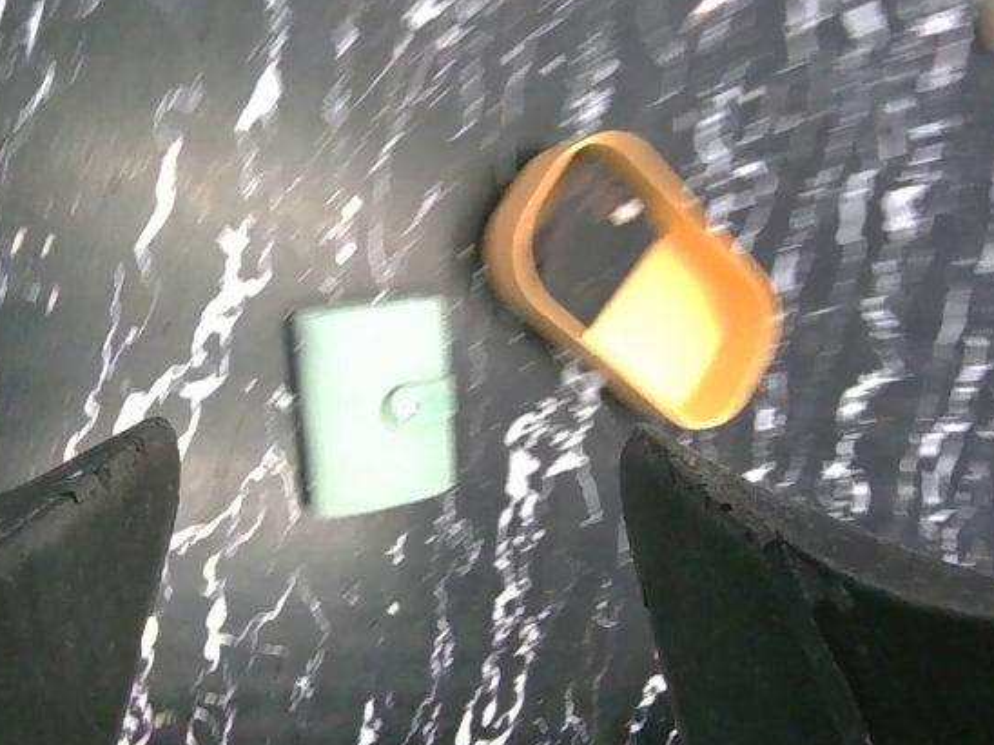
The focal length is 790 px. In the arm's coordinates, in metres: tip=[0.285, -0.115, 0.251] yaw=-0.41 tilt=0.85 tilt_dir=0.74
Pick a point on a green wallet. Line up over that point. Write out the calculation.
Green wallet: at (374, 347)
Spot straight below the gripper: (185, 315)
Offset right in the image ~ 0.090 m
Offset up in the image ~ -0.018 m
Image right, in the arm's axes = (cos(yaw), sin(yaw)) = (cos(-0.41), sin(-0.41)) = (0.917, -0.399)
Image up, in the arm's axes = (-sin(yaw), cos(yaw)) = (0.399, 0.917)
Move = offset right * image right + offset up * image up = 0.090 * (0.917, -0.399) + (-0.018) * (0.399, 0.917) = (0.075, -0.052) m
Goal = tip + move = (0.285, -0.115) + (0.075, -0.052) = (0.360, -0.167) m
Length of the move = sqrt(0.075**2 + (-0.052)**2) = 0.091 m
Already lined up (within 0.02 m)? 0.091 >= 0.02, so no
